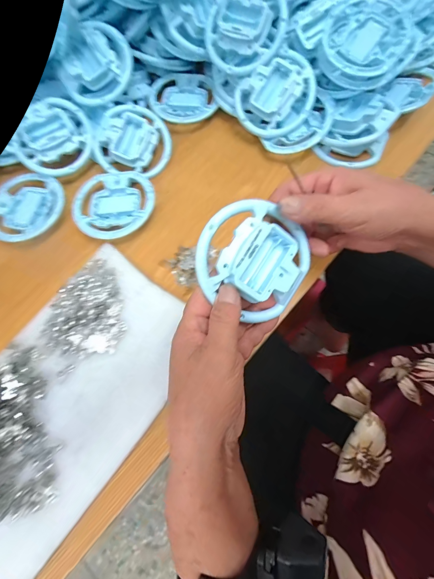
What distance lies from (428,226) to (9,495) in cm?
44.9

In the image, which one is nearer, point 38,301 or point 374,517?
point 374,517

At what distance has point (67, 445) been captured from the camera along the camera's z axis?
0.27 meters

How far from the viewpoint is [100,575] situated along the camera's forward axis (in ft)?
2.81

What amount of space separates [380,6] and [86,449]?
61.1 centimetres

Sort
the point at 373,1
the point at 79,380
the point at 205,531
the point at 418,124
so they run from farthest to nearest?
the point at 418,124, the point at 373,1, the point at 79,380, the point at 205,531

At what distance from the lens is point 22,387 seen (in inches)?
11.31

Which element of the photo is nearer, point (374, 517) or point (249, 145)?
point (374, 517)

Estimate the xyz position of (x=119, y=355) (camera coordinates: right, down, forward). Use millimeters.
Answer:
(-106, 72, 296)

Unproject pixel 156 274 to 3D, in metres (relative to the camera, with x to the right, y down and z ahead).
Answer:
(-0.074, -0.019, 0.330)

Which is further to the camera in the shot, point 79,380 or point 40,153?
point 40,153

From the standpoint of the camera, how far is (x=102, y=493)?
26.0 cm

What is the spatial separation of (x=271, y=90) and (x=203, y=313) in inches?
12.57

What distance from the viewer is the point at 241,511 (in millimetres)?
193

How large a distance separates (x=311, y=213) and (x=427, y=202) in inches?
3.88

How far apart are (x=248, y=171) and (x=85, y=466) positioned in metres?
0.41

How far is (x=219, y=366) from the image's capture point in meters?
0.18

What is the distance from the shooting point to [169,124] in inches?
15.76

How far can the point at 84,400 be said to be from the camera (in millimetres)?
285

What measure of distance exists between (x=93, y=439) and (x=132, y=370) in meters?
0.07

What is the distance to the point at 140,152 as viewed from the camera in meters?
0.37

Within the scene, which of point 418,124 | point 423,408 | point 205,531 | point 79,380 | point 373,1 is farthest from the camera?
point 418,124

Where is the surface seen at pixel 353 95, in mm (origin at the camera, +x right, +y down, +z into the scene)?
(181, -257, 360)
